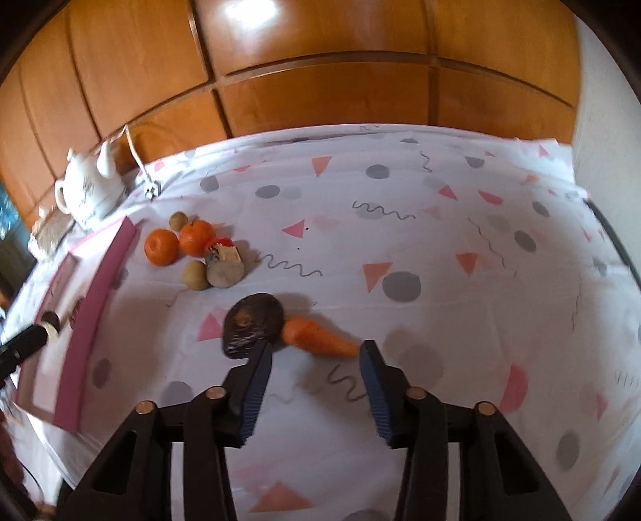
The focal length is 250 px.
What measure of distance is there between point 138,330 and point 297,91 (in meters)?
0.425

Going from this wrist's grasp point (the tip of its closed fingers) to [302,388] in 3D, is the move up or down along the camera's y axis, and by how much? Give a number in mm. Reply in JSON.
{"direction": "down", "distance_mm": 31}

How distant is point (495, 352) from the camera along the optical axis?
135 mm

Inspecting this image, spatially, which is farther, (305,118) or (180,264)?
(305,118)

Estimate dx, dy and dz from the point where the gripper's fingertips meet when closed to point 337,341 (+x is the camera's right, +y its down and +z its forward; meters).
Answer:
(0.013, 0.002, 0.022)

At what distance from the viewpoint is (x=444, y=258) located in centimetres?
19.5

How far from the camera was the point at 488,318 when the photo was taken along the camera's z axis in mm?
152

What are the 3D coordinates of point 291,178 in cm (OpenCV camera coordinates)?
(-3.0, -13.3, 30.3)

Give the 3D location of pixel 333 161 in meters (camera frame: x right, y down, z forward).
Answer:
(0.023, -0.147, 0.283)

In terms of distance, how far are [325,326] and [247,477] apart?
11.5 cm

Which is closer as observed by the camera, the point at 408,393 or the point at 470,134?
the point at 408,393

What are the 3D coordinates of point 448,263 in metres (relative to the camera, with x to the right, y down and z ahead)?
(0.115, -0.014, 0.191)

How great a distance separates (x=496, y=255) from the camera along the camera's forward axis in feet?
0.616

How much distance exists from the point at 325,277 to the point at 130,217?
0.356 metres

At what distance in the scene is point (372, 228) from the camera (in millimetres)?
231

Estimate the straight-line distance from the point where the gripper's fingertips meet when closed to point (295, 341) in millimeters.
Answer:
25

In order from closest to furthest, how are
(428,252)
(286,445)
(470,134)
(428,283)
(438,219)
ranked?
(286,445) < (428,283) < (428,252) < (438,219) < (470,134)

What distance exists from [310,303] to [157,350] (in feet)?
0.442

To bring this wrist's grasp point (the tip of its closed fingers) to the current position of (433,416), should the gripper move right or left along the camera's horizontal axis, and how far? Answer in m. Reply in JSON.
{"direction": "right", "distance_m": 0.037}

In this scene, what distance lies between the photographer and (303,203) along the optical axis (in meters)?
0.271

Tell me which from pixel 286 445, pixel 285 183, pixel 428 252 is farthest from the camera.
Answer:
pixel 285 183

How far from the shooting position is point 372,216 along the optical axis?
24.3cm

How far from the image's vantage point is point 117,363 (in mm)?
161

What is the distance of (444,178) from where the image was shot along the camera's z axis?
0.266 metres

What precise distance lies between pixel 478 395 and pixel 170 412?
16.7 cm

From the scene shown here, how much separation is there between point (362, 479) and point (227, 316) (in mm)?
137

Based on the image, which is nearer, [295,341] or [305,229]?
[295,341]
